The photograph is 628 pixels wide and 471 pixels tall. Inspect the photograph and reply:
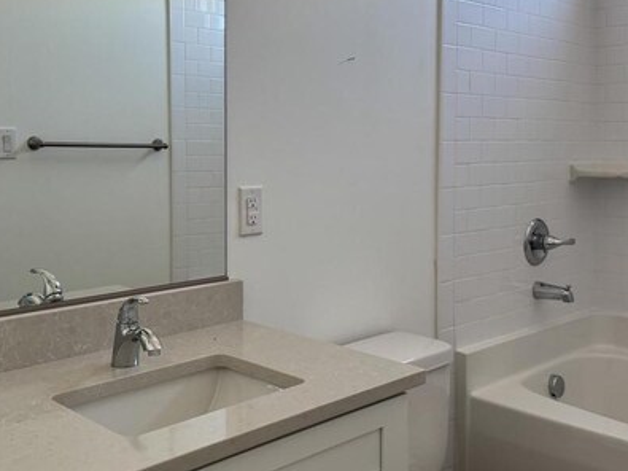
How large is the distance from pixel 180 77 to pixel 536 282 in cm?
159

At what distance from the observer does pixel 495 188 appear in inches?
100

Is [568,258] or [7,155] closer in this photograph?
[7,155]

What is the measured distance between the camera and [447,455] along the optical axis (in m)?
2.36

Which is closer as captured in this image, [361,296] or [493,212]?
[361,296]

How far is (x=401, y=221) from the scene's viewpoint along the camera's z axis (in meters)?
2.22

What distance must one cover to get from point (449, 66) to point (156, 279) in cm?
117

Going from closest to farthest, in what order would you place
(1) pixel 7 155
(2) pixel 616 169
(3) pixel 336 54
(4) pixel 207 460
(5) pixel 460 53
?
(4) pixel 207 460, (1) pixel 7 155, (3) pixel 336 54, (5) pixel 460 53, (2) pixel 616 169

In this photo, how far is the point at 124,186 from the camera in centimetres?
164

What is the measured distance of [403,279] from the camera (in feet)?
7.33

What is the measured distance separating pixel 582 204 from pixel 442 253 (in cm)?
93

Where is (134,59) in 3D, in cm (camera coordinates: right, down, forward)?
(-39, -38, 164)

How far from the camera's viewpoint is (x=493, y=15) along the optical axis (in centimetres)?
249

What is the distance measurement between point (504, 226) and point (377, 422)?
140cm

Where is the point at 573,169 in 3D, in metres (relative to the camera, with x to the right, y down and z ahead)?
(0.96, -0.24, 2.92)

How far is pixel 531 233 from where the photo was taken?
2703 mm

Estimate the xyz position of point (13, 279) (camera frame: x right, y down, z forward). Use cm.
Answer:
(-58, 8, 144)

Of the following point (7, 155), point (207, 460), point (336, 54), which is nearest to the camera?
point (207, 460)

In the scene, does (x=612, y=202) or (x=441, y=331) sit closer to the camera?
(x=441, y=331)

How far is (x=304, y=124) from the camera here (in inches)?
75.9

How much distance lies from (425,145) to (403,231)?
10.6 inches

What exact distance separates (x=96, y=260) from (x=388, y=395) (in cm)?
67

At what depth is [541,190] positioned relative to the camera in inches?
109
